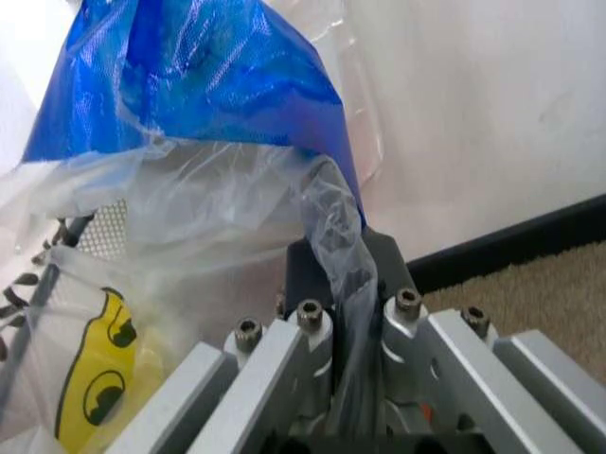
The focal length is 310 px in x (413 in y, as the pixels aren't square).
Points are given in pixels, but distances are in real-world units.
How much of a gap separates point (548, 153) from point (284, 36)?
385mm

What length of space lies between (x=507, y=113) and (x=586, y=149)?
102 mm

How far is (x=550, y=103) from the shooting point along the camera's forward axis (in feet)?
1.08

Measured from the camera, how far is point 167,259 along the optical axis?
0.17 m

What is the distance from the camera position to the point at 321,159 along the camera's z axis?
115 millimetres

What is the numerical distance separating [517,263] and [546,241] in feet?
0.13

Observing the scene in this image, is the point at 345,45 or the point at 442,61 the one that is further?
the point at 442,61

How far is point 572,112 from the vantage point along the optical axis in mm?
331

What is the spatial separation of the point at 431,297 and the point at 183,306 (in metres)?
0.39

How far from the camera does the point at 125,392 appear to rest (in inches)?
6.39

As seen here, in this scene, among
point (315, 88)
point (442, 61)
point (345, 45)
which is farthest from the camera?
point (442, 61)

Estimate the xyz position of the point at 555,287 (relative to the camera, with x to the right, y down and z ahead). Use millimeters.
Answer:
(317, 54, 377)

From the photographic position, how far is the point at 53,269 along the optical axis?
185 millimetres

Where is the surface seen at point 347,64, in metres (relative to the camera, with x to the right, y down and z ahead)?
(0.041, -0.109, 0.271)

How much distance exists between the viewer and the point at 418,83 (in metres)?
0.34

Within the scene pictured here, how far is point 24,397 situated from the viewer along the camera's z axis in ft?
0.53

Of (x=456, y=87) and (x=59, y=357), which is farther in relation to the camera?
(x=456, y=87)

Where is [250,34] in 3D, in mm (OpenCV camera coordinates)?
(-16, -48, 101)

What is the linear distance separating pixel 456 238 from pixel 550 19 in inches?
8.10

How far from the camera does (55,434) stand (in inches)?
5.93

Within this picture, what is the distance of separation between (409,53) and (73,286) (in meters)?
0.33

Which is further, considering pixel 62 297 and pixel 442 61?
pixel 442 61

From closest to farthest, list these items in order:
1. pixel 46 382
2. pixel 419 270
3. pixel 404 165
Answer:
1. pixel 46 382
2. pixel 404 165
3. pixel 419 270
